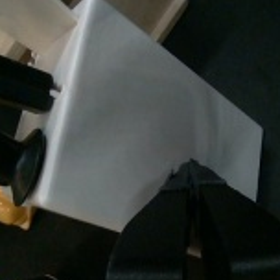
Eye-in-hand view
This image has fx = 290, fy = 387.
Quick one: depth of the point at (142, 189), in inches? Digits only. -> 4.8
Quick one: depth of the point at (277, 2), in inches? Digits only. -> 8.3
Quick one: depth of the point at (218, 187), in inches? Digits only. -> 4.3
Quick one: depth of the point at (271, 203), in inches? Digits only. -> 6.9
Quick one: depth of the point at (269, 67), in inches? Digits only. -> 7.8
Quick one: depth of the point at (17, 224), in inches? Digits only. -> 9.1
